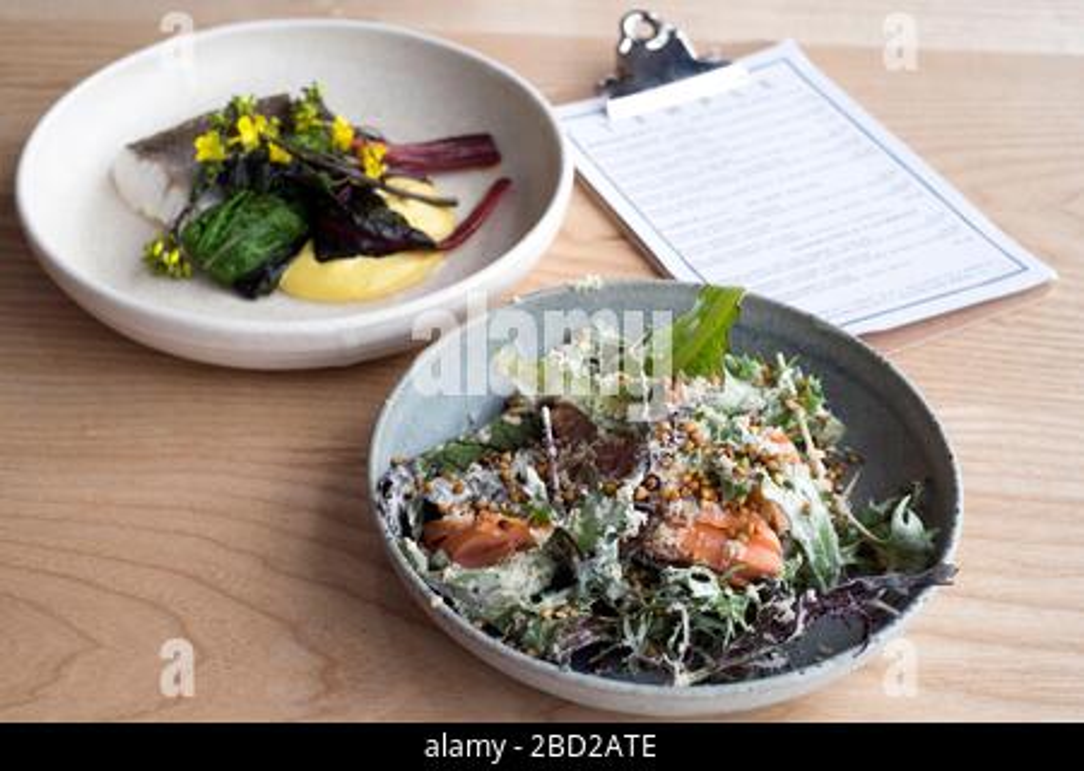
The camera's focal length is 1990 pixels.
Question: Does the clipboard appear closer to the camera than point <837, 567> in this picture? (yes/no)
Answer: no

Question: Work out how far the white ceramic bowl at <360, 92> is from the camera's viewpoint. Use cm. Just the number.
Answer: 95

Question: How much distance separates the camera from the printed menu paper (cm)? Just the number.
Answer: 90

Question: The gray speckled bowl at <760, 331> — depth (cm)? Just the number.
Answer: 78

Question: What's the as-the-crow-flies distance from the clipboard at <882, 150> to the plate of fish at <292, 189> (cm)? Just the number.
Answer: 28

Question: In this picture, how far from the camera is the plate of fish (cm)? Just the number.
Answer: 87

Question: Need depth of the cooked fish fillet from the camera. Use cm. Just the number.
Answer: 87

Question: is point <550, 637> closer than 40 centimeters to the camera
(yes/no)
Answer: no

